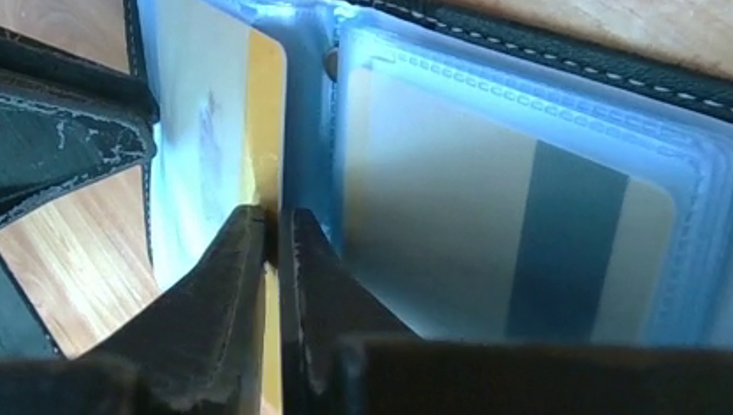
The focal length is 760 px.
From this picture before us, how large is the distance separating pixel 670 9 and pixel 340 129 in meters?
0.058

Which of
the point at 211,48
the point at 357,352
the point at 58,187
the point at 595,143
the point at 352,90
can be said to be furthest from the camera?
the point at 58,187

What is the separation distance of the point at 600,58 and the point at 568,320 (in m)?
0.039

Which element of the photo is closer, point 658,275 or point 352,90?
point 658,275

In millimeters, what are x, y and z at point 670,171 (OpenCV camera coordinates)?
(37, -5, 98)

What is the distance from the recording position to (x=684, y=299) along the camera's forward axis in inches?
4.08

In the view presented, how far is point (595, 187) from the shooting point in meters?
0.106

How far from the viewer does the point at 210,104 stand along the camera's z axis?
0.158m

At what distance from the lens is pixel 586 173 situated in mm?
106

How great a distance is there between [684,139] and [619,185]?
0.035 ft

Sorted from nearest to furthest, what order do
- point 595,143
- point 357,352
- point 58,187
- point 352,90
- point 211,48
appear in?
point 357,352, point 595,143, point 352,90, point 211,48, point 58,187

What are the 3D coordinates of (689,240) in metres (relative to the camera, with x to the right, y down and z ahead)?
(0.040, 0.004, 0.100)

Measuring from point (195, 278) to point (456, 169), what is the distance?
0.145ft

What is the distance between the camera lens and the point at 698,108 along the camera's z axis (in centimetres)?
9.5

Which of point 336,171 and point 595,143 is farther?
point 336,171

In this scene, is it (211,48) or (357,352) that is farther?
(211,48)

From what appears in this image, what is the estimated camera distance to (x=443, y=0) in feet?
0.386

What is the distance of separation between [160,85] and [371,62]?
0.072 m

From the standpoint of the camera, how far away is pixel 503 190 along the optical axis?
4.54 inches

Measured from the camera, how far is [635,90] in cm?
9.9

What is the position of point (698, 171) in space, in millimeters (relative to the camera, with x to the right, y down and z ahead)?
(39, -5, 96)

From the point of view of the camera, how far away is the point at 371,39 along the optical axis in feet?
0.403

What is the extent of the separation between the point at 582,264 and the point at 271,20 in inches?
2.58
